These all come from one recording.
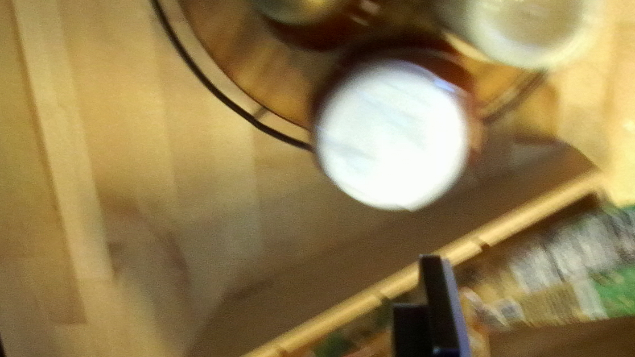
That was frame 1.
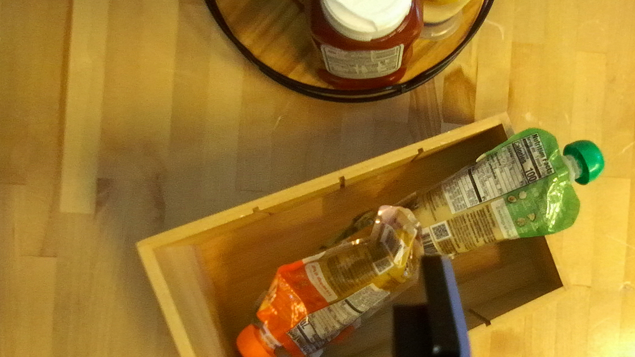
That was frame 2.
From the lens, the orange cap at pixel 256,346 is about 426 mm away.
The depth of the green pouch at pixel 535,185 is 426 mm.
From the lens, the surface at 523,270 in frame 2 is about 478 mm away.
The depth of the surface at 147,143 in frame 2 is 516 mm.
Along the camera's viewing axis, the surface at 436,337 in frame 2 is 110 mm out.
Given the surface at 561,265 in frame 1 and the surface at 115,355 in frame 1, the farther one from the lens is the surface at 115,355 in frame 1.
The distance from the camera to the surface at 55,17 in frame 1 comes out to 399 mm.
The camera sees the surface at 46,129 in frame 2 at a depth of 520 mm.
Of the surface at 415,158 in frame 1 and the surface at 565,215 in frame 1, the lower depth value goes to the surface at 415,158 in frame 1.
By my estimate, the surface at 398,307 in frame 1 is 134 mm from the camera.
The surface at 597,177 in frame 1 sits 314 mm from the camera.
